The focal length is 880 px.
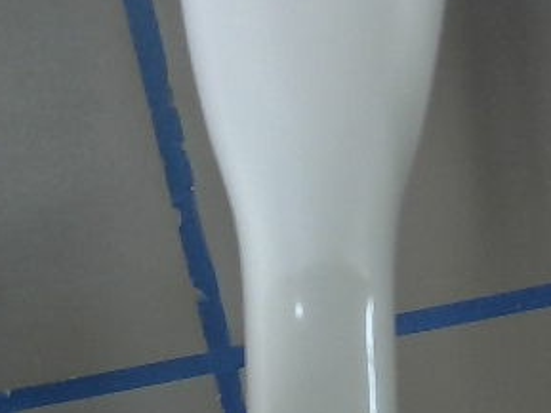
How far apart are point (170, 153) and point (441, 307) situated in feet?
0.40

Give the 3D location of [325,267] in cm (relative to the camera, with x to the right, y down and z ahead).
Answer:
(0.7, 0.9, 12.6)

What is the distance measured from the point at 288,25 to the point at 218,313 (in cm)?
23.3

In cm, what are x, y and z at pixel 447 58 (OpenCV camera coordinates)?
(6.1, -5.3, 31.7)

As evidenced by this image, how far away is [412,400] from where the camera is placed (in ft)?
1.18

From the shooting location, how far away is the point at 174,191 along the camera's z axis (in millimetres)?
326

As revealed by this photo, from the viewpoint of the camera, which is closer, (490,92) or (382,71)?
(382,71)

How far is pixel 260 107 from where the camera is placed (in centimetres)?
12.4

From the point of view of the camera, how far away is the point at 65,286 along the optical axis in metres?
0.34

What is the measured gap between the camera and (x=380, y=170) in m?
0.13

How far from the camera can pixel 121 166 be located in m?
0.32

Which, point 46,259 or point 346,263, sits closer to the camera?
point 346,263

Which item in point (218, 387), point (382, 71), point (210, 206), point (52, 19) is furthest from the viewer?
point (218, 387)

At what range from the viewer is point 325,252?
0.13m

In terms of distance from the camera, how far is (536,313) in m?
0.35

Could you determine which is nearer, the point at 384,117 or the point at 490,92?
the point at 384,117

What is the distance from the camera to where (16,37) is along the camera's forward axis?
0.30 metres

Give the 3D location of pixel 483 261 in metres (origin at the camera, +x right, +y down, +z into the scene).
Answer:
(0.081, 0.022, 0.343)

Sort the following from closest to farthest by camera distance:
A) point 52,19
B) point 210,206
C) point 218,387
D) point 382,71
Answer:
point 382,71, point 52,19, point 210,206, point 218,387

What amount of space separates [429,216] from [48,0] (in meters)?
0.16

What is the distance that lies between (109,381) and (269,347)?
235 millimetres

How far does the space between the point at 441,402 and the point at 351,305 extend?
250 millimetres

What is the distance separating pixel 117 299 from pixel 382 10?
0.24 metres
